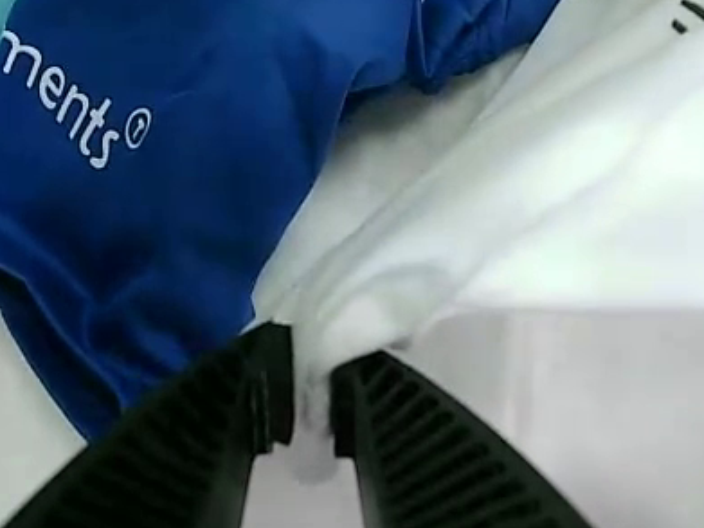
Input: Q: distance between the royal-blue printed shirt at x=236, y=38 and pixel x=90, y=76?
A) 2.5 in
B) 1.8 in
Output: A
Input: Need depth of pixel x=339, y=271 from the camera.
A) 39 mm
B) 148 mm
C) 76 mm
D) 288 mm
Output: B
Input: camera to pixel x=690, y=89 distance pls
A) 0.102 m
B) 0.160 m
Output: B
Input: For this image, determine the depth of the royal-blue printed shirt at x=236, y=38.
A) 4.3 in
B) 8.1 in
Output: B
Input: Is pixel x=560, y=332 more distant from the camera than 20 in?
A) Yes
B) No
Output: B
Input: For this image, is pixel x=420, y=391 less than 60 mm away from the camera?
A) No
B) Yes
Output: A
